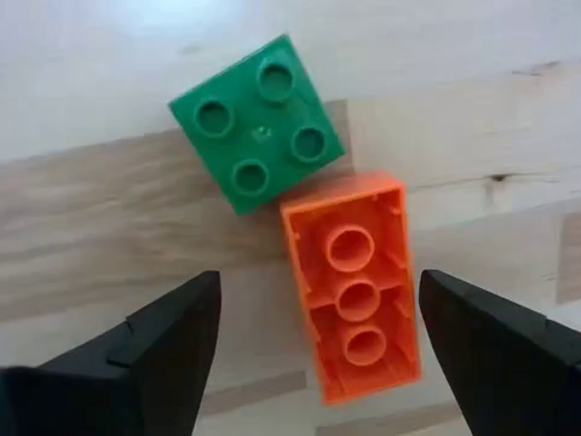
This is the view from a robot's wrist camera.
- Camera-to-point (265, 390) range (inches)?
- 5.7 inches
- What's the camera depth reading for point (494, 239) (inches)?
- 5.4 inches
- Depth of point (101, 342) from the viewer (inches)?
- 2.6 inches
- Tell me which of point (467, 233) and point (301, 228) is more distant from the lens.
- Point (467, 233)
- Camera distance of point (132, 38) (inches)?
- 3.9 inches
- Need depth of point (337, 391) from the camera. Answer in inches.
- 4.8 inches
